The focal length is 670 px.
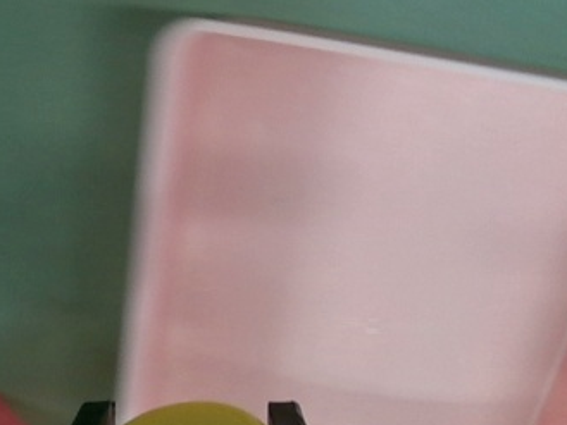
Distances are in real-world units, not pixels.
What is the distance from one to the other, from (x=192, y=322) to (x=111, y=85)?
0.141 m

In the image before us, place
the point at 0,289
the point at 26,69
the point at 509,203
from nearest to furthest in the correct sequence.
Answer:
1. the point at 26,69
2. the point at 509,203
3. the point at 0,289

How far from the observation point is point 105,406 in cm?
15.4

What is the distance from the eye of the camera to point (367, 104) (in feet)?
1.076

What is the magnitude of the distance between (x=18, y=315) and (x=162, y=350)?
0.087 m

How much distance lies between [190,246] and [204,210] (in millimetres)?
23

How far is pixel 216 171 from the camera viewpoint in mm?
343

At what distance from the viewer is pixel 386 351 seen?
386 millimetres

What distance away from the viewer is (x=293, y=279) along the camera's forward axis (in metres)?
0.367

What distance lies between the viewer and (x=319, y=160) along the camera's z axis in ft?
1.115

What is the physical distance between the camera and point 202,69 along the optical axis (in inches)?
12.52

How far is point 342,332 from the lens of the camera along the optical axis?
0.381 m

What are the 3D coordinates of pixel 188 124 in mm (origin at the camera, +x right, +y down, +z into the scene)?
(-47, -43, 325)

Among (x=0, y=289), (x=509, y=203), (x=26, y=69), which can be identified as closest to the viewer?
(x=26, y=69)

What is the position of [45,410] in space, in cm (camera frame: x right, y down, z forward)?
(-14.8, 12.3, 40.7)

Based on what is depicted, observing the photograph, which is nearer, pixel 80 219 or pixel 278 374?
pixel 80 219

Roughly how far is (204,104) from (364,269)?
123 millimetres

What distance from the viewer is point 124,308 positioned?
37.8cm

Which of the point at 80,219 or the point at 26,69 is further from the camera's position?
the point at 80,219

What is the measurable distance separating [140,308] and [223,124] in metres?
0.106

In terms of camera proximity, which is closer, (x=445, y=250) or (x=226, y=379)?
(x=445, y=250)

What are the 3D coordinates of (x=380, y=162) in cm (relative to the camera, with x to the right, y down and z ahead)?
(4.8, -2.5, 34.0)

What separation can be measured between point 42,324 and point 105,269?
5.6 cm
